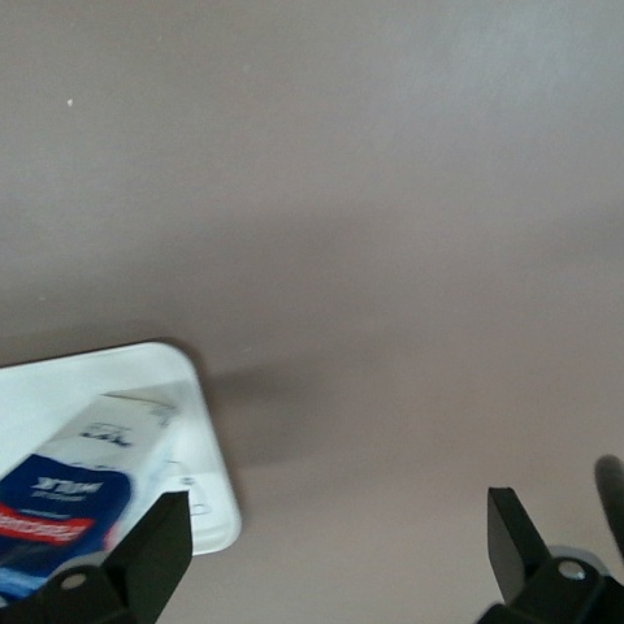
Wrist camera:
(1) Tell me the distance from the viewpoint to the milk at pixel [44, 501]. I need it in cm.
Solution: Looks like 29.8 centimeters.
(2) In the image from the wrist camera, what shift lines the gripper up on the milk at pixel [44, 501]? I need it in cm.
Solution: Approximately 18.4 centimeters left and 6.7 centimeters down.
